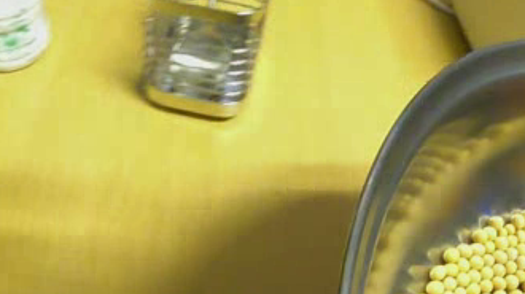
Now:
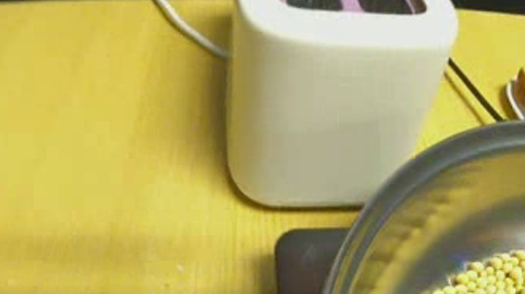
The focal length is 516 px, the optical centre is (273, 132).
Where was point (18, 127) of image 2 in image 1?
[291, 49]
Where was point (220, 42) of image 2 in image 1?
[445, 0]
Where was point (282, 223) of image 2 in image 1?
out of view
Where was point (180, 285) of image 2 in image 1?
hidden
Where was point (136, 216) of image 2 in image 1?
hidden
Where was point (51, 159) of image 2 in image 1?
[343, 82]
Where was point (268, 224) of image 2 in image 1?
out of view
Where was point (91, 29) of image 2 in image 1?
out of view
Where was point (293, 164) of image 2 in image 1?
out of view
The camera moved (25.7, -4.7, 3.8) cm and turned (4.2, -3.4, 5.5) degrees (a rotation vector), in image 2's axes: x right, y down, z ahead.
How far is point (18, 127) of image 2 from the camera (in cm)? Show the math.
Match in image 1: (291, 49)
Lens distortion: too large to triangulate
Depth ≈ 40.8 cm
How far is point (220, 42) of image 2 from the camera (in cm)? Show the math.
Match in image 1: (445, 0)
Lens distortion: too large to triangulate
Depth ≈ 51.6 cm
